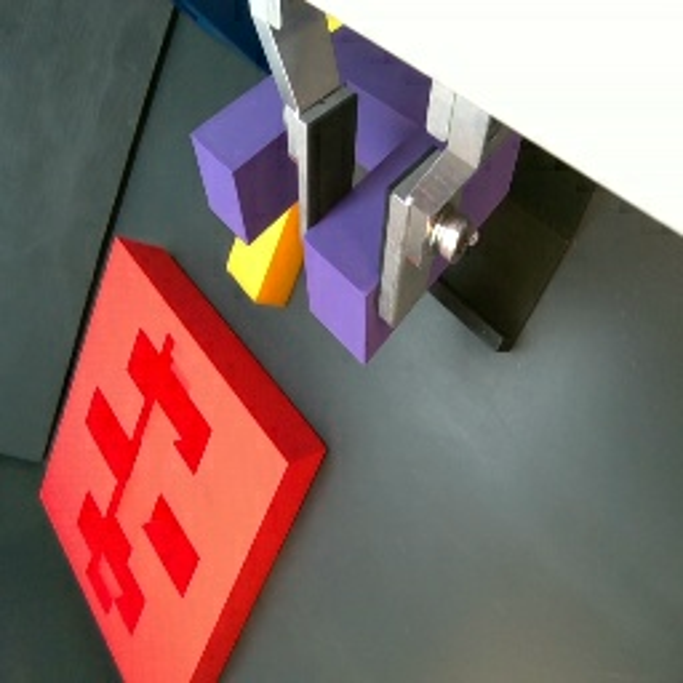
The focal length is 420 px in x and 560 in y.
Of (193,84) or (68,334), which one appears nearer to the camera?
(193,84)

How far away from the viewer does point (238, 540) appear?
293mm

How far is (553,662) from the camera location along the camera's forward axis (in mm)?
240

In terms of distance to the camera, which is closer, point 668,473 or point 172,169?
point 668,473

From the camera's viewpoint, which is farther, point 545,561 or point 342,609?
point 342,609

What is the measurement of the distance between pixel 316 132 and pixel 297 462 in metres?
0.183

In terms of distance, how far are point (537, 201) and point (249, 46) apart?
221 millimetres

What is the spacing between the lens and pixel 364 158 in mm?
217

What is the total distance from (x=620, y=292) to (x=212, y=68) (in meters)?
0.358

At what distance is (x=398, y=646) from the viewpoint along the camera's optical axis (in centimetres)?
28.8

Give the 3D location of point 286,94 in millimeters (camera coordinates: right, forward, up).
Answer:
(-15, 137, 62)

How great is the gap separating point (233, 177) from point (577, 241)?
0.192 m

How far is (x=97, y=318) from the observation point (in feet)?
1.250

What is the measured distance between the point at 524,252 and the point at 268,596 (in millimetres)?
278

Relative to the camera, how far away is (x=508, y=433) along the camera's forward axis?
0.255m

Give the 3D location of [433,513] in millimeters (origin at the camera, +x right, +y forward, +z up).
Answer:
(67, 278, -84)

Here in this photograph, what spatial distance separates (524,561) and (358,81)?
22.4cm

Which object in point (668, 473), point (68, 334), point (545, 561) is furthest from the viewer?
point (68, 334)

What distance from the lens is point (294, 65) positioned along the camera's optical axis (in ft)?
0.427

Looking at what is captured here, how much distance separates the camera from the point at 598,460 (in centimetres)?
23.1

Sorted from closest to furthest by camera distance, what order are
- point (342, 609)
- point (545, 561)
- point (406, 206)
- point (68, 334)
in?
point (406, 206)
point (545, 561)
point (342, 609)
point (68, 334)

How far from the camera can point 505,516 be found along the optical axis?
0.255 meters

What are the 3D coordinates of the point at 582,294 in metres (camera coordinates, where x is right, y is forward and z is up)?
(0.142, 0.236, 0.021)
